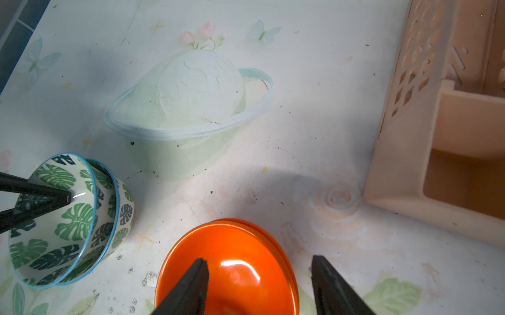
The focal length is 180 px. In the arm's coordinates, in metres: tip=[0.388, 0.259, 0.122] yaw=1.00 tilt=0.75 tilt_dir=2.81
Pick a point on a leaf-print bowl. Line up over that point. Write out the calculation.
Leaf-print bowl: pixel (48, 244)
Going straight down, the gripper lands at: (266, 247)
Gap right in the picture: about -0.247 m
Gap up in the picture: about -0.010 m
Picture right, in the arm's axes = (cos(yaw), sin(yaw)) = (cos(1.00), sin(1.00)) = (0.540, 0.841)
Picture up, in the arm's axes = (-sin(yaw), cos(yaw)) = (-0.841, 0.540)
Move = gap right * picture right + gap up * picture up = -0.247 * (0.540, 0.841) + (-0.010) * (-0.841, 0.540) = (-0.125, -0.213) m
Goal = tip + move = (0.388, 0.259) + (-0.125, -0.213) = (0.263, 0.046) m
Distance to move = sqrt((-0.125)^2 + (-0.213)^2) = 0.247 m
Already lined up (within 0.02 m)? 0.247 >= 0.02, so no
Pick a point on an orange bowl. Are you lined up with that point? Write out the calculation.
Orange bowl: pixel (251, 274)
Going straight down, the gripper lands at: (266, 247)
Gap right in the picture: about -0.019 m
Gap up in the picture: about -0.029 m
Picture right, in the arm's axes = (cos(yaw), sin(yaw)) = (cos(1.00), sin(1.00)) = (0.540, 0.841)
Picture up, in the arm's axes = (-sin(yaw), cos(yaw)) = (-0.841, 0.540)
Move = gap right * picture right + gap up * picture up = -0.019 * (0.540, 0.841) + (-0.029) * (-0.841, 0.540) = (0.014, -0.032) m
Goal = tip + move = (0.388, 0.259) + (0.014, -0.032) = (0.402, 0.227) m
Distance to move = sqrt(0.014^2 + (-0.032)^2) = 0.035 m
Lined up (within 0.02 m)? 0.035 >= 0.02, so no
